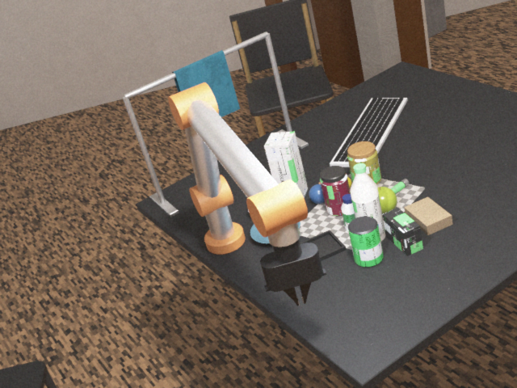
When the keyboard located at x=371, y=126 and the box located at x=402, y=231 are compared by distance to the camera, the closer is the box.
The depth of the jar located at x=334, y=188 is 1.99m.
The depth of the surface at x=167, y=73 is 5.49m.
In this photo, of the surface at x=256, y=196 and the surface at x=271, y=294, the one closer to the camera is the surface at x=256, y=196.
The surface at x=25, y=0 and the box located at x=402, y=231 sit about 4.14m from each other.
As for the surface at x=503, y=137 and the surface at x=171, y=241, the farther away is the surface at x=171, y=241.
